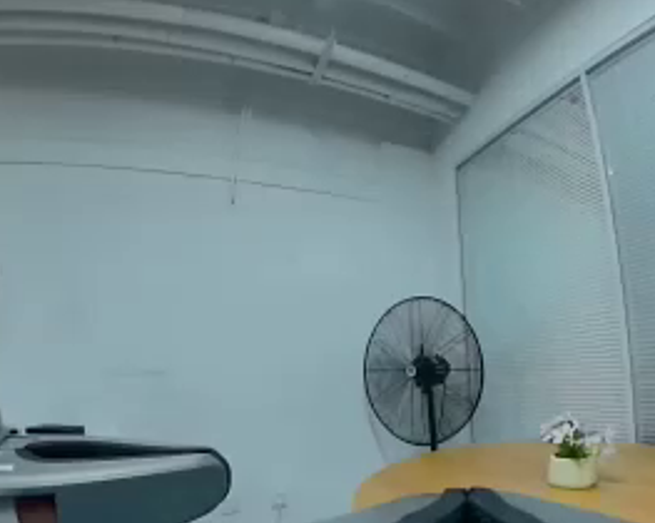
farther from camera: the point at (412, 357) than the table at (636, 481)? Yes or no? Yes
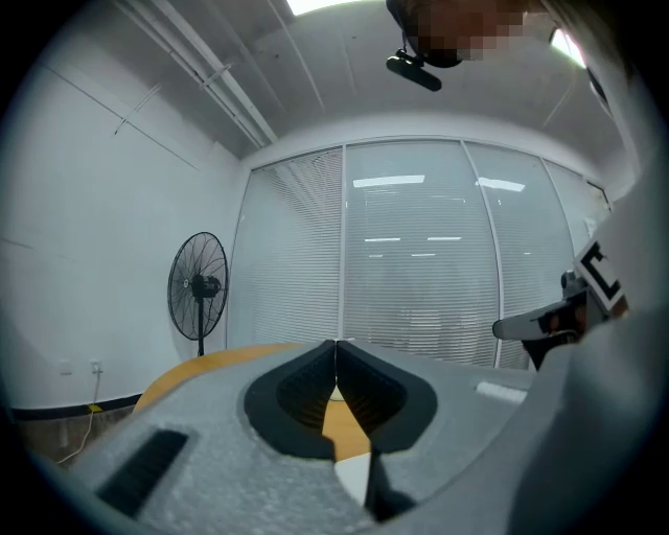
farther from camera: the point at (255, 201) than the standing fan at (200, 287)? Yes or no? Yes
